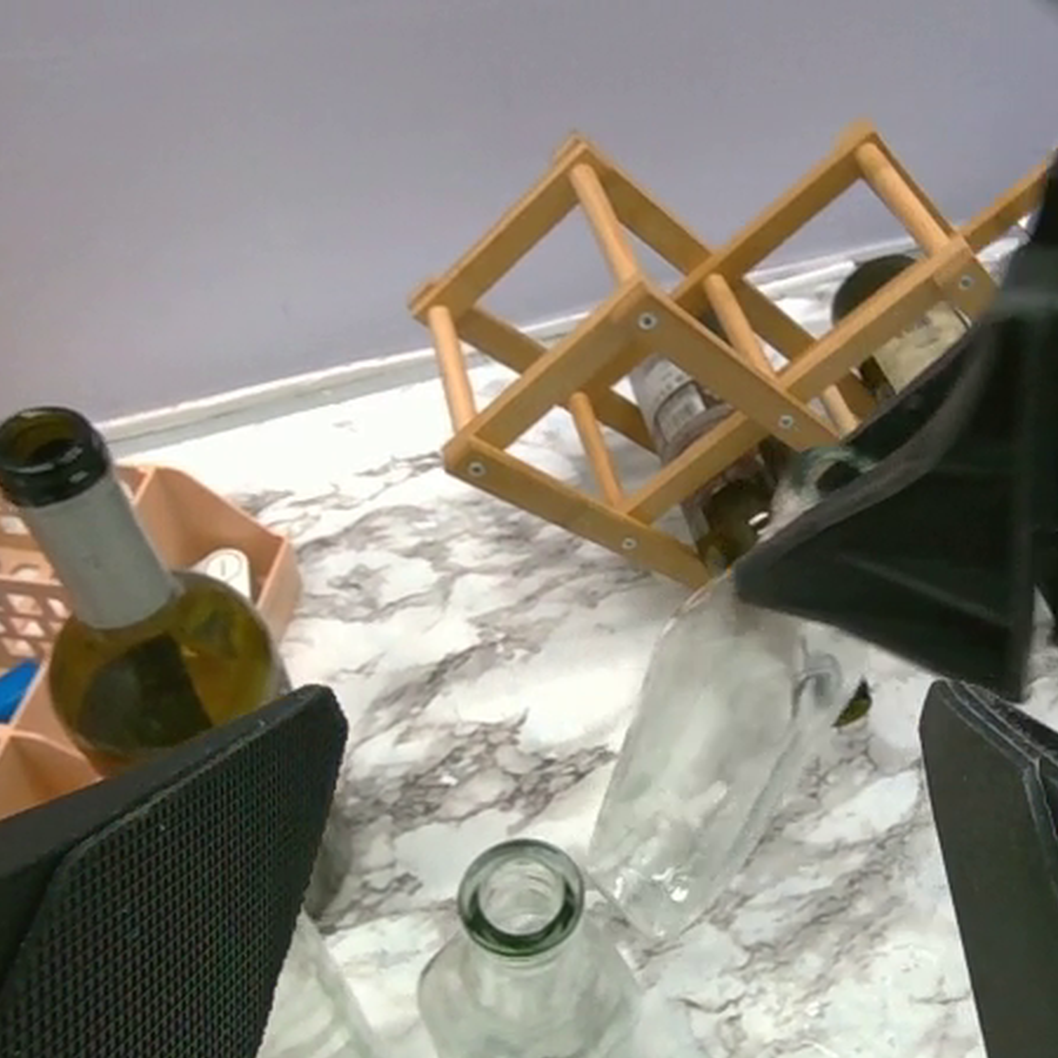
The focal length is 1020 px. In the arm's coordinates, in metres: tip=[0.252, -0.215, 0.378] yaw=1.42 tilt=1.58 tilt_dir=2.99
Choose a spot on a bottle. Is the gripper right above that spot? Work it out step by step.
Bottle: pixel (527, 981)
Going straight down, the gripper lands at: (587, 1055)
Offset right in the picture ≈ -0.016 m
Offset up in the picture ≈ 0.002 m
Picture right, in the arm's axes = (cos(yaw), sin(yaw)) = (cos(1.42), sin(1.42)) = (0.150, 0.989)
Picture up, in the arm's axes = (-sin(yaw), cos(yaw)) = (-0.989, 0.150)
Move = offset right × picture right + offset up × picture up = -0.016 × (0.150, 0.989) + 0.002 × (-0.989, 0.150) = (-0.004, -0.016) m
Goal = tip + move = (0.252, -0.215) + (-0.004, -0.016) = (0.248, -0.231) m
Length of the move = √((-0.004)² + (-0.016)²) = 0.016 m
Lined up (within 0.02 m)? 0.016 < 0.02, so yes
